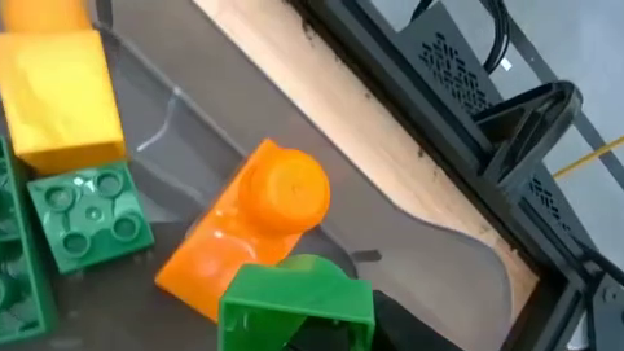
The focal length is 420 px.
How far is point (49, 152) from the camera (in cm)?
12.8
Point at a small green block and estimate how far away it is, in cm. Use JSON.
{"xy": [278, 295], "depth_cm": 9.0}
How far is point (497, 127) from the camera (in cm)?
23.1
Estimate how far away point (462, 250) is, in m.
0.228
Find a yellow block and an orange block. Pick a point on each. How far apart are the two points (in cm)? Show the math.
Yellow block: pixel (52, 66), depth ≈ 12.9 cm
Orange block: pixel (271, 206), depth ≈ 13.0 cm
Gap in the image plane ≈ 8.1 cm
Depth gap = 13.0 - 12.9 = 0.1 cm
Straight-line distance = √(gap in the image plane² + depth gap²) = √(8.1² + 0.1²) = 8.1 cm
